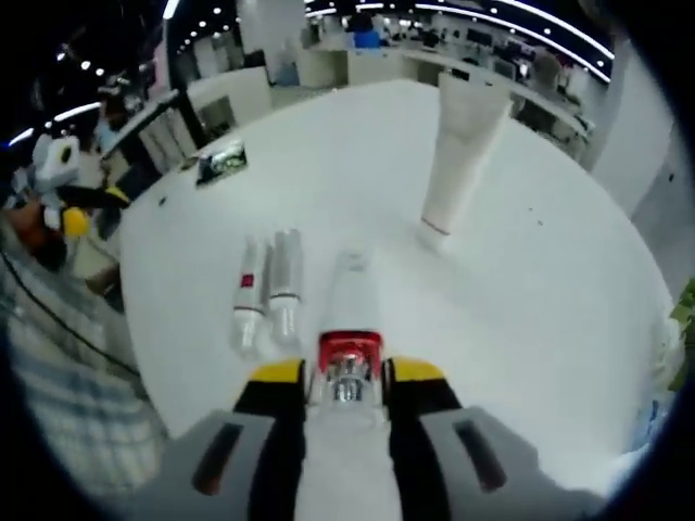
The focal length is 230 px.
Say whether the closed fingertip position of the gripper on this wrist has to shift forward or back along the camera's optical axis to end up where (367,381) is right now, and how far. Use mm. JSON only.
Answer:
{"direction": "back", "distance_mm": 36}

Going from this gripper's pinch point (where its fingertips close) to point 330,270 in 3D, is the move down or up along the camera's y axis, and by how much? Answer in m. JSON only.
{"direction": "up", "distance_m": 0.042}

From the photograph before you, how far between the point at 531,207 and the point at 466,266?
0.706 ft

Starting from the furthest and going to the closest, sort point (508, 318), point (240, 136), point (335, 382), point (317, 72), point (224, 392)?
point (317, 72) > point (240, 136) > point (508, 318) > point (224, 392) > point (335, 382)

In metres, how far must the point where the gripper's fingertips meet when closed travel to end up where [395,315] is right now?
0.10

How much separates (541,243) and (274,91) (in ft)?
14.10

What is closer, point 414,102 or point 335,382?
point 335,382

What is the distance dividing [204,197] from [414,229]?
35.3cm

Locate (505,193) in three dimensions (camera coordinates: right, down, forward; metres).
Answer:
(0.272, -0.112, 0.312)

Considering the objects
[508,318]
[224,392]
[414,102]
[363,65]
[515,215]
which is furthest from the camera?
[363,65]

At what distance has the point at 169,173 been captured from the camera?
0.42m

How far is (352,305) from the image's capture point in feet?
0.72

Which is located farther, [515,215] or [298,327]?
[515,215]

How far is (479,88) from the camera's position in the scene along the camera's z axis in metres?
0.11

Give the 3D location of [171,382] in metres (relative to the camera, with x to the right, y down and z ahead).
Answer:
(-0.203, 0.143, 0.172)

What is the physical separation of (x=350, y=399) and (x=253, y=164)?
0.42 m

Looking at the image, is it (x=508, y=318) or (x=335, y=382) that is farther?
(x=508, y=318)

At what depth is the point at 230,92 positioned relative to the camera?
1.30m

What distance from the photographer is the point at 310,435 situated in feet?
0.51

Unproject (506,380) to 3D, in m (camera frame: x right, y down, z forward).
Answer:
(0.162, 0.125, 0.165)

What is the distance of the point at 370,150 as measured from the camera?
14.97 inches

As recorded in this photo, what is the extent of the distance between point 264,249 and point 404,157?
0.28m

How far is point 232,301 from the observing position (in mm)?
230

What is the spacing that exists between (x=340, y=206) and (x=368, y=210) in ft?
0.12

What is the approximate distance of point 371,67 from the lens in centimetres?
190.0

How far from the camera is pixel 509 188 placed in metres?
0.32

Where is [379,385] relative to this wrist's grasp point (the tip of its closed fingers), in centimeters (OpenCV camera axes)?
(0.3, 0.3, -3.6)
